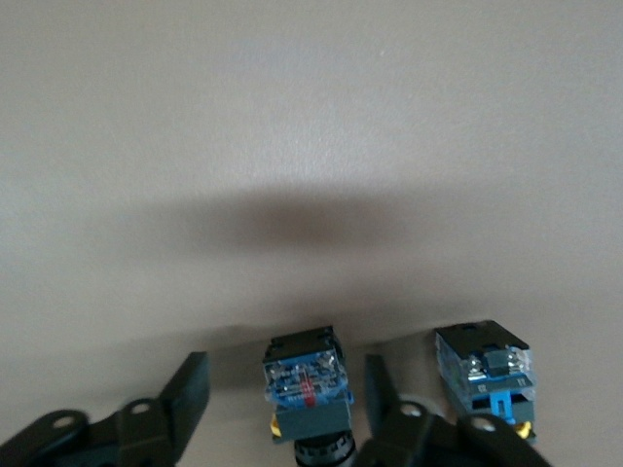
Operator: Let me know the depth of the spot at pixel x=213, y=275.
Robot: approximately 188 millimeters
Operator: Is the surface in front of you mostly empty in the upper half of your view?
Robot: Yes, it is
Operator: The blue-based button seen at x=305, y=382 or the spot at pixel x=53, y=302, which one's closer?
Robot: the blue-based button seen at x=305, y=382
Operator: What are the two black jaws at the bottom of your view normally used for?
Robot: Gripping and holding objects
Operator: Depth reading at the spot at pixel x=96, y=186?
Robot: approximately 183 millimeters
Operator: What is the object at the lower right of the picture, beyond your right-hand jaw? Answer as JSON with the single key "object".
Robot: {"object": "small blue and black electrical component with clear plastic parts"}
